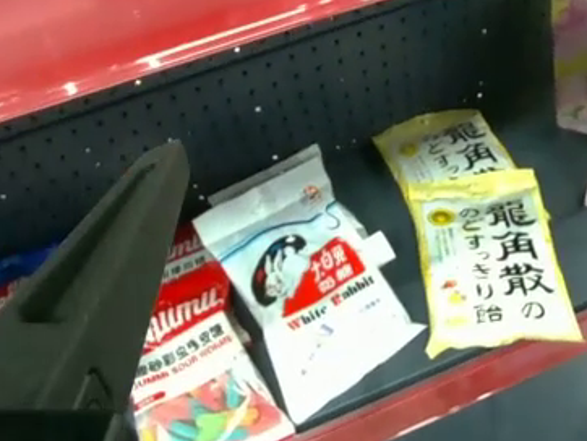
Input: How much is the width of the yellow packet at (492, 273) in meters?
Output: 0.123 meters
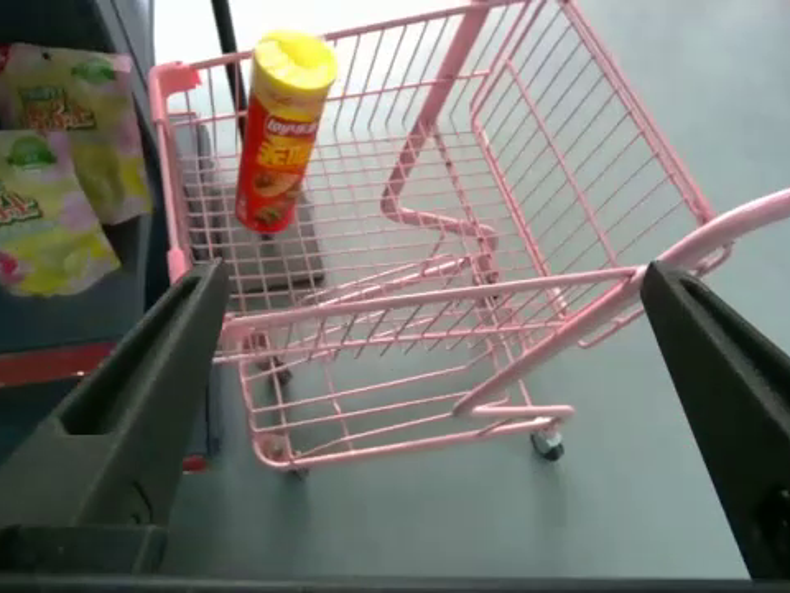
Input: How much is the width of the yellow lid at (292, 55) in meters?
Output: 0.065 meters
